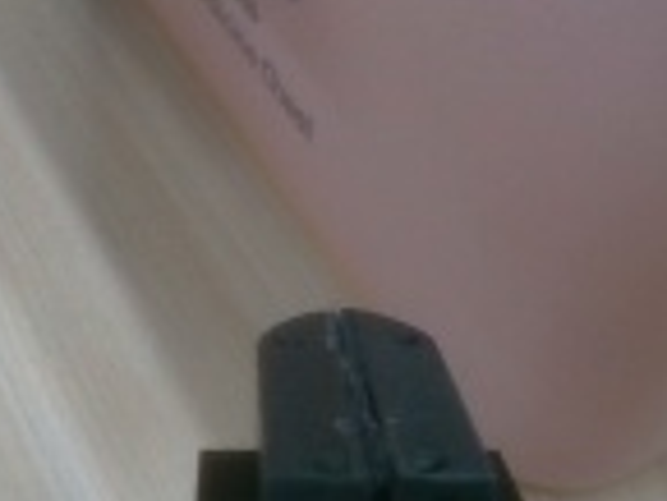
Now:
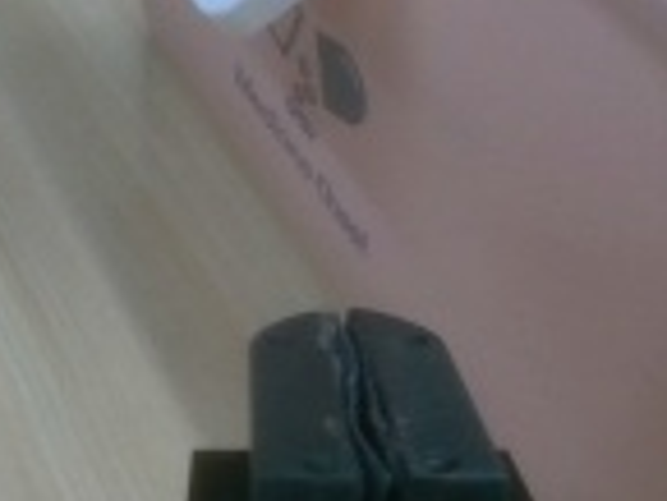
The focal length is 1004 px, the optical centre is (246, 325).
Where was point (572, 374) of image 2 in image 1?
[516, 243]
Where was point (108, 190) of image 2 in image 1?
[54, 91]
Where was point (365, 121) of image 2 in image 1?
out of view
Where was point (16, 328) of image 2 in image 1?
out of view
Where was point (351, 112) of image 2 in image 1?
out of view
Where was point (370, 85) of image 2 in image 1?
out of view
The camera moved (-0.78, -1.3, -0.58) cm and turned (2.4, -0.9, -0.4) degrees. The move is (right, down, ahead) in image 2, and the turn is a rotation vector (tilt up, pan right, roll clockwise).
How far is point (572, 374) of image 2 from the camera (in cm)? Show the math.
In image 1: (516, 243)
Lens distortion: small
Without the rotation = (516, 243) rotated by (-2.4, 0.9, 0.4) degrees = (533, 287)
Shift in y = 287 - 374 = -87 px
Pixels from centre = 287 - 325 = -38 px
Depth = (focal length * move down - pixels from centre * move ahead) / shift = (1004 * (-1.3) - (-38) * (-0.58)) / (-87) = (-1305.2 - 22.04) / (-87) = -1327.24 / (-87) = 15.3 cm
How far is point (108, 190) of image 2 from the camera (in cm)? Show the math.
In image 1: (54, 91)
Lens distortion: small
Without the rotation = (54, 91) rotated by (-2.4, 0.9, 0.4) degrees = (73, 134)
Shift in y = 134 - 190 = -56 px
Pixels from centre = 134 - 325 = -191 px
Depth = (focal length * move down - pixels from centre * move ahead) / shift = (1004 * (-1.3) - (-191) * (-0.58)) / (-56) = (-1305.2 - 110.78) / (-56) = -1415.98 / (-56) = 25.3 cm
